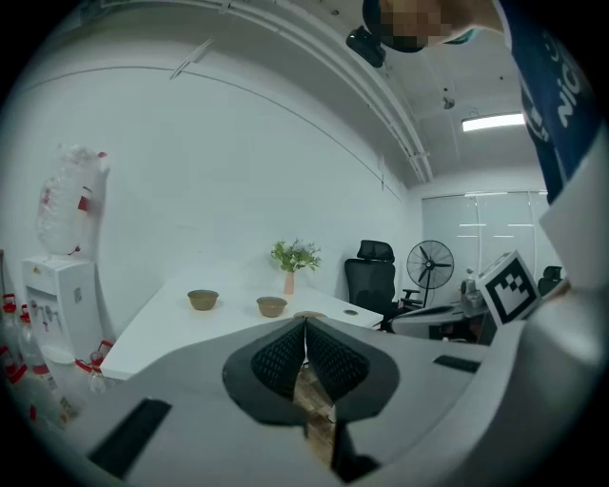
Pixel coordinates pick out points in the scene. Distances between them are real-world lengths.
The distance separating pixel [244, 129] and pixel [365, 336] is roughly 1.151 meters.
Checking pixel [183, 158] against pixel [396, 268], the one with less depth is pixel [183, 158].
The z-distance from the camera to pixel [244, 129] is 0.758 meters.
